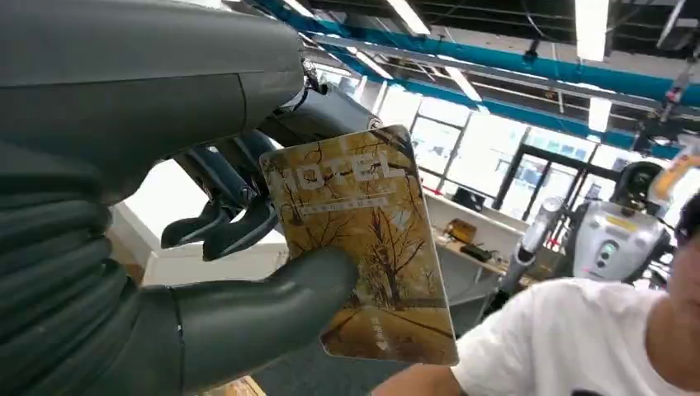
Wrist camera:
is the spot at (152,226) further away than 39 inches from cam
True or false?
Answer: False.
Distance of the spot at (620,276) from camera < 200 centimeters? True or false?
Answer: True.
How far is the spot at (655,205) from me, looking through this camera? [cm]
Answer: 145.1 centimeters.
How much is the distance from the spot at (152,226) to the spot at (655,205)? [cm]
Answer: 181.0 centimeters.
